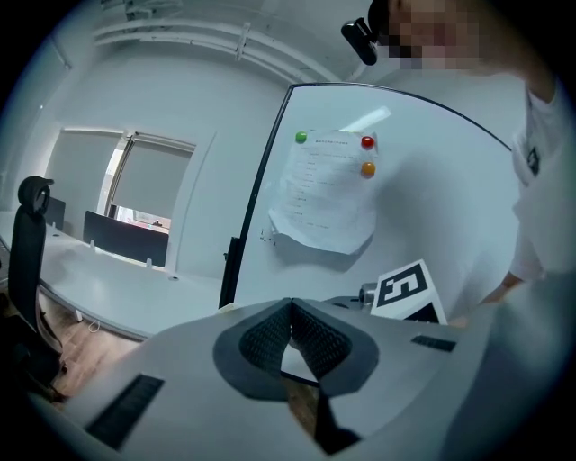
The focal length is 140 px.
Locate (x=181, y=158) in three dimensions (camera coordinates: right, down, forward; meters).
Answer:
(-0.917, -0.626, 0.906)

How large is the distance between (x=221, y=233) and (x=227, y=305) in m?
0.775

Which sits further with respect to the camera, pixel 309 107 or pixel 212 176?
pixel 212 176

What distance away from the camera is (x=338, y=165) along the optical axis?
0.274m

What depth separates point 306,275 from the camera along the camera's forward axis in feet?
0.899

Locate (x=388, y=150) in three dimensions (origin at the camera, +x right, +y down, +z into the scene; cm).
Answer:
(22.9, -18.3, 24.3)

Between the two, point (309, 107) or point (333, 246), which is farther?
point (309, 107)

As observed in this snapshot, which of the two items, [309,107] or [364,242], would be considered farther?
[309,107]

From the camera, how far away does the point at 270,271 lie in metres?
0.299

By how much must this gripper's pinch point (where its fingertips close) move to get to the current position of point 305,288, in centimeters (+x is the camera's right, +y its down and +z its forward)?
(2.8, 6.9, 16.1)

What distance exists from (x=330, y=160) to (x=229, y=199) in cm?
89.7

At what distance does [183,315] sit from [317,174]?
688mm

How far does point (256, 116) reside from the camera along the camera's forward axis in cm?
103.0

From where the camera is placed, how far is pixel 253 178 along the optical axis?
3.481 ft

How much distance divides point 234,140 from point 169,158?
0.594 metres

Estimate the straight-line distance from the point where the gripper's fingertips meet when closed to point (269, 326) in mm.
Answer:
42

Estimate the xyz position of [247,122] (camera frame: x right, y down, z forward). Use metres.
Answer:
(-0.361, -0.978, 1.002)

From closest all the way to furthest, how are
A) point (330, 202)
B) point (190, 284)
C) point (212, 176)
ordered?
1. point (330, 202)
2. point (190, 284)
3. point (212, 176)

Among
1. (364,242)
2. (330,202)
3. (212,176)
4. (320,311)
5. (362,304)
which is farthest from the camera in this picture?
(212,176)

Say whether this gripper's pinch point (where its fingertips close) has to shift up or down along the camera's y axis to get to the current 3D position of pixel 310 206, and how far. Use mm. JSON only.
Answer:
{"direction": "up", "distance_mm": 102}

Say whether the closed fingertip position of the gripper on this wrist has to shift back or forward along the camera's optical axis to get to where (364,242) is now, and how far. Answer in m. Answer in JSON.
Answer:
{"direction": "forward", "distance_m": 0.120}

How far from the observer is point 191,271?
86.0 centimetres

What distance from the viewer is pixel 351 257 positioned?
9.84 inches

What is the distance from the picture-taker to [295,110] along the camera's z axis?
0.331m

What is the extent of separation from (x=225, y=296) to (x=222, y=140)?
1.158 m

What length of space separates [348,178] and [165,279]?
102.5 cm

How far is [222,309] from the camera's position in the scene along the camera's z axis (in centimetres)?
28.4
